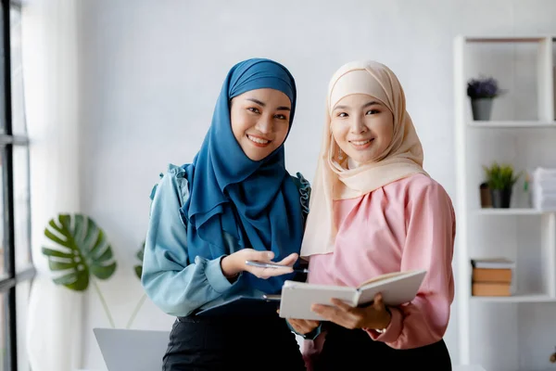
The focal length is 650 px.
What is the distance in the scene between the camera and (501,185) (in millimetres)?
3631

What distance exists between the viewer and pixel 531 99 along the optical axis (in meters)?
3.93

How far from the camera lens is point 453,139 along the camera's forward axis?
391 centimetres

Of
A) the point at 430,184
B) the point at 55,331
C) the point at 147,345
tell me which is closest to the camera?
the point at 430,184

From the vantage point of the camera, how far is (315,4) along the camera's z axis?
3.88 metres

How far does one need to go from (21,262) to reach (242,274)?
2.36 m

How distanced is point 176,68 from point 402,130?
2.49m

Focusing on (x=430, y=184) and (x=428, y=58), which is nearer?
(x=430, y=184)

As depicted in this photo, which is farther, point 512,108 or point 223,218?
point 512,108

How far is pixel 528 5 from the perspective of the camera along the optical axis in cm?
392

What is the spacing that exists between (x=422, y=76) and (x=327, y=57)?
1.90 ft

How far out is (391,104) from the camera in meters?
1.60

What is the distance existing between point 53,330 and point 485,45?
2.97 meters

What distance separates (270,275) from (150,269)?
366 mm

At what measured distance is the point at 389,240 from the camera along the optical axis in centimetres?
153

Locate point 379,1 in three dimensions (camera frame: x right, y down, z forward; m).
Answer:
(0.61, -1.11, 3.90)

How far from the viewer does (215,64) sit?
12.7 feet

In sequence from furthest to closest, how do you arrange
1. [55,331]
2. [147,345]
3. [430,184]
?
[55,331] > [147,345] > [430,184]

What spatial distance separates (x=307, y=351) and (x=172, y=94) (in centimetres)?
243

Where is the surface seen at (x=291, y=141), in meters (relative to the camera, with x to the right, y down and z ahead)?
(0.08, -0.26, 3.89)

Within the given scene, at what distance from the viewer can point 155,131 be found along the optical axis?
388 centimetres

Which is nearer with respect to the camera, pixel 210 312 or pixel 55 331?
pixel 210 312

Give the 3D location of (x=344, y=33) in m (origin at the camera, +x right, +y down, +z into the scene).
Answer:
(0.40, -0.91, 3.88)
